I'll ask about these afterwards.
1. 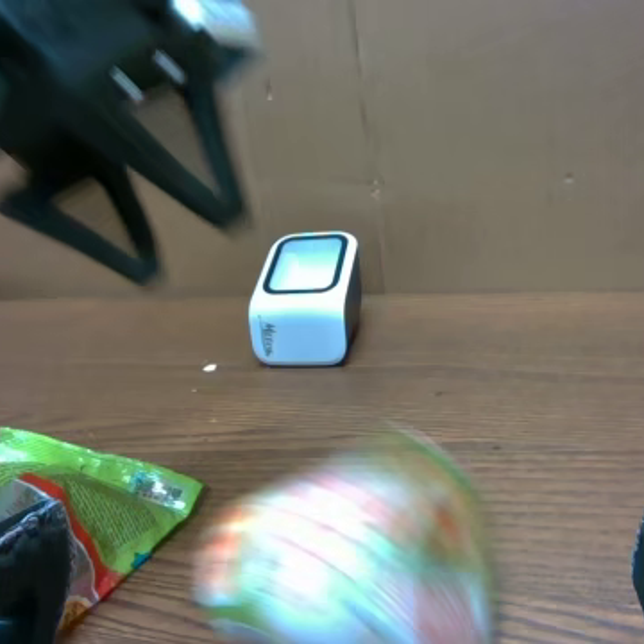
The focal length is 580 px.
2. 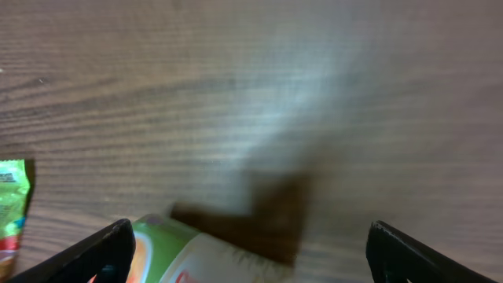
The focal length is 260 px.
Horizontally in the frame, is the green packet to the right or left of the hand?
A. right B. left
B.
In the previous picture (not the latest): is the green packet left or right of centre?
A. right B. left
B.
